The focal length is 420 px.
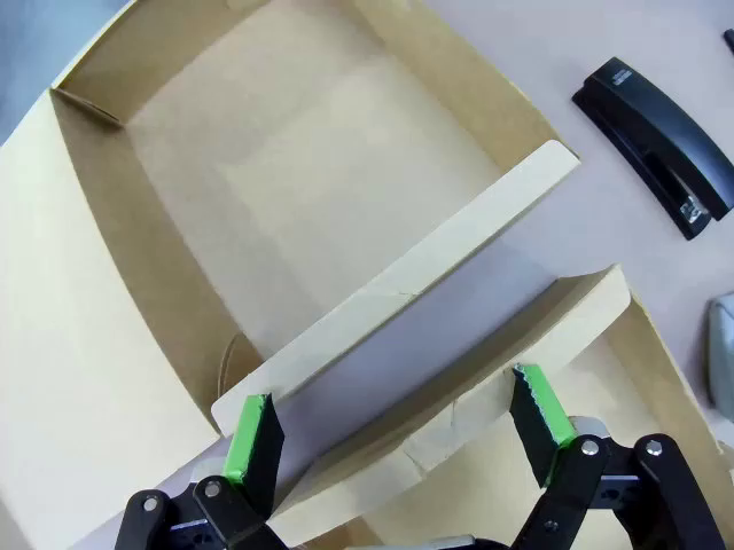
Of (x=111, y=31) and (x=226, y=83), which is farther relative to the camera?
(x=226, y=83)

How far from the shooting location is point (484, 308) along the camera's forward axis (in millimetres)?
230

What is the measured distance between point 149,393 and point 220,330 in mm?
71

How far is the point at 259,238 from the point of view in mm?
250

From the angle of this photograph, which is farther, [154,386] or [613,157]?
[613,157]

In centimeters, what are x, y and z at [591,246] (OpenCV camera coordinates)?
(13.4, -2.0, 22.4)

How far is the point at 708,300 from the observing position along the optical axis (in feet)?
0.691

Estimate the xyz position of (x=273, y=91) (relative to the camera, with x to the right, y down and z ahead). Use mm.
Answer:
(-62, -127, 254)

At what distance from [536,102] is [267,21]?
197mm

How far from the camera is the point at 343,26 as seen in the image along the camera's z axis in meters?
0.251

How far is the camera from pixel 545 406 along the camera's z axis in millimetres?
111

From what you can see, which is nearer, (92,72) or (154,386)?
(154,386)

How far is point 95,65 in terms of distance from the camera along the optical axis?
8.04 inches

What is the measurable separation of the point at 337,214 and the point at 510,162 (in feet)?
0.343

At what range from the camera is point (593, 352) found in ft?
0.717

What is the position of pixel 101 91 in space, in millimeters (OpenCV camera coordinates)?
(-184, -132, 226)

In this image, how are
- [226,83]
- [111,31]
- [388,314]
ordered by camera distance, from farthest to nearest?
[226,83] > [111,31] > [388,314]

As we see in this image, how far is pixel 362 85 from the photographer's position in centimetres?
24.6

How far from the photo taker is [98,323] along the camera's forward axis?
0.165 metres

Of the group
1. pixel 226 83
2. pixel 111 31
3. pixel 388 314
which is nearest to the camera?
pixel 388 314

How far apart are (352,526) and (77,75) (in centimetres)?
33.9

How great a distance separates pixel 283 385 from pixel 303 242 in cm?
11.4

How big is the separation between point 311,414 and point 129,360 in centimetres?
11.4
